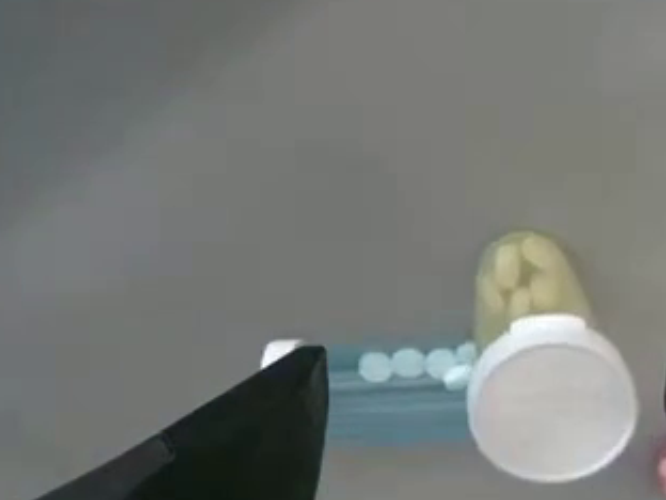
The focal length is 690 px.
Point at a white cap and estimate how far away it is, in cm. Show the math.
Pixel: (551, 387)
Opposite edges: (491, 343), (609, 461)
Apparent size = sqrt((609 - 491)^2 + (461 - 343)^2) = 167 px
Actual size ≈ 2.8 cm
Distance = focal length * actual size / apparent size = 690 * 2.8 / 167 = 11.6 cm
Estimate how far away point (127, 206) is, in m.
0.17
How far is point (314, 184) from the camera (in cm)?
16.7
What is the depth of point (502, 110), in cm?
16.0
